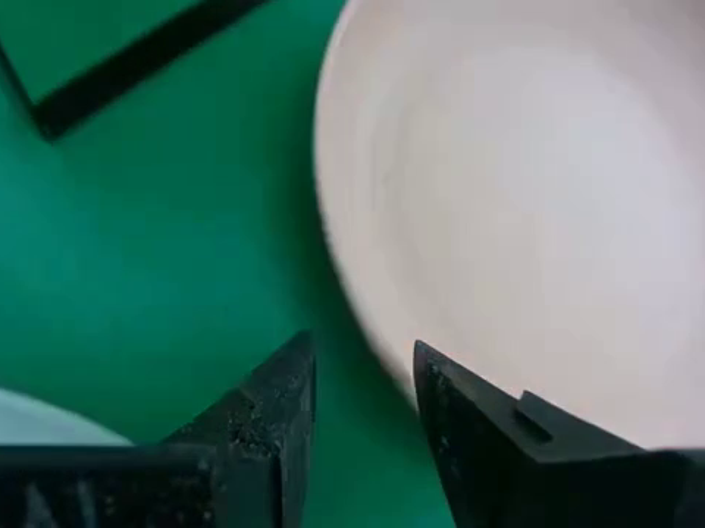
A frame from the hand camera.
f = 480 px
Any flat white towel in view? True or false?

False.

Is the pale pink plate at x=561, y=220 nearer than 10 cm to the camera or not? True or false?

False.

